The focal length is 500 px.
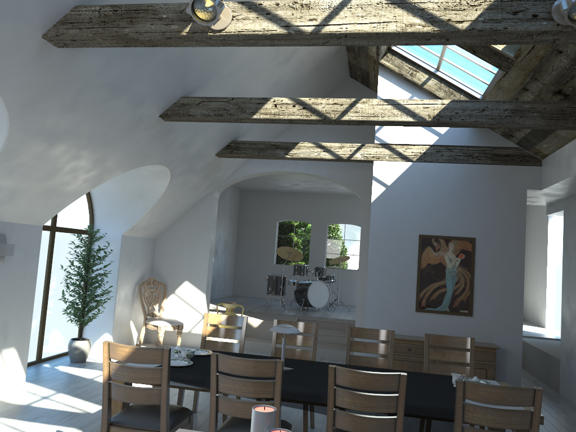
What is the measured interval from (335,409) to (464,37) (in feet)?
8.05

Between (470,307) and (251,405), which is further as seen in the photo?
(470,307)

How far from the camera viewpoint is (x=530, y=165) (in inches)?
263

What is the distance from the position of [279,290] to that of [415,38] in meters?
8.59

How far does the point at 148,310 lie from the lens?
8317mm

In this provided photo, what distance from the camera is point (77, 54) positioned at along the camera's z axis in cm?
397

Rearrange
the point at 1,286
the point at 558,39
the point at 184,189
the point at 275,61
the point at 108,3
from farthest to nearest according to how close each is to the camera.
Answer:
the point at 184,189, the point at 275,61, the point at 1,286, the point at 108,3, the point at 558,39

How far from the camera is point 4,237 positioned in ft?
17.2

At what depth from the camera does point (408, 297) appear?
678 centimetres

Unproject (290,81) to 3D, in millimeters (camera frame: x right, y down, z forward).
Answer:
(36, -1907, 7063)

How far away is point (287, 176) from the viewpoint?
36.6 feet

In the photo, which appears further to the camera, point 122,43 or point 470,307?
point 470,307

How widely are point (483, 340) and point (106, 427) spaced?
499cm

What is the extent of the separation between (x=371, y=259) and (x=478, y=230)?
1476 mm

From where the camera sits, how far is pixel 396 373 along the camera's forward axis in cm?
295

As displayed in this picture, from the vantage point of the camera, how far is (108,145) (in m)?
5.36

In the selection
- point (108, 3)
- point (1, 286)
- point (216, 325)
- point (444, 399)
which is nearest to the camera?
point (444, 399)

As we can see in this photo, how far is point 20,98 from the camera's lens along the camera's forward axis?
3.97 metres

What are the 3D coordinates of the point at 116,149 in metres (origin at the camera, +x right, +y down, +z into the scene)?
(-1.91, -0.73, 5.54)

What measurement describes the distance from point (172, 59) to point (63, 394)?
3731mm

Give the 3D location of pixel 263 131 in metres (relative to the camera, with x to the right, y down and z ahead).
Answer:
(-0.39, -1.35, 7.99)

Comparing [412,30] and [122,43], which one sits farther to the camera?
[122,43]

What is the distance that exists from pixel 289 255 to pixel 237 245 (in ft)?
10.4
